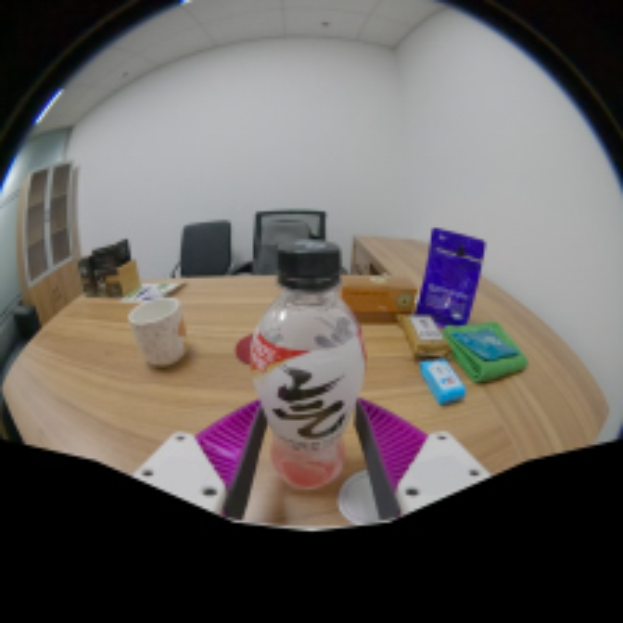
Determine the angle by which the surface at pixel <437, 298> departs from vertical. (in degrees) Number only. 16
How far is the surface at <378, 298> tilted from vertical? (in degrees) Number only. 3
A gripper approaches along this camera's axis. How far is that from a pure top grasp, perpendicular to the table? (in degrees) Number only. 63
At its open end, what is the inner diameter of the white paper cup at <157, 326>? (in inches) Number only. 3
